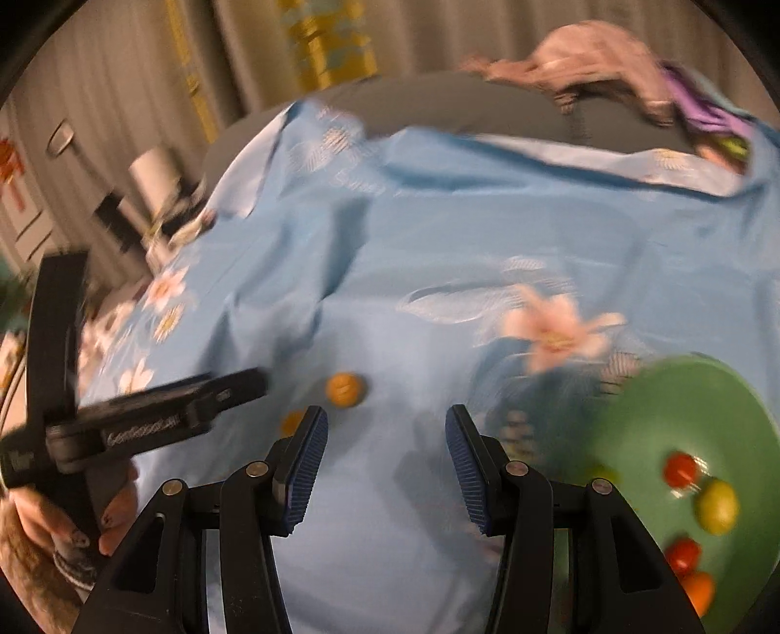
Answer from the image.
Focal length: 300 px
Input: Can the hand, opened 0.06 metres, get around the small yellow fruit located at (345, 388)?
Output: Yes.
Input: Which one is more distant from the lens: the small yellow fruit located at (345, 388) or the blue floral cloth?
Output: The blue floral cloth.
